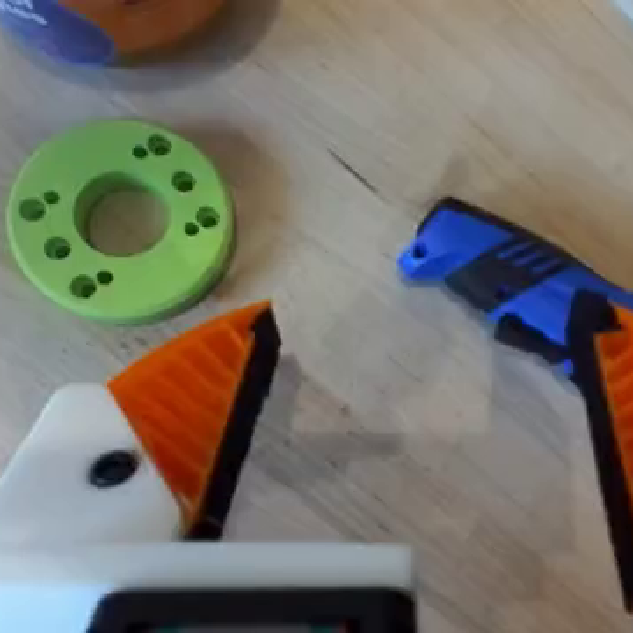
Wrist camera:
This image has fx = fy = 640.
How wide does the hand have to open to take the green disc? About 8.9 centimeters.
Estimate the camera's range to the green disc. Estimated at 28.2 centimeters.
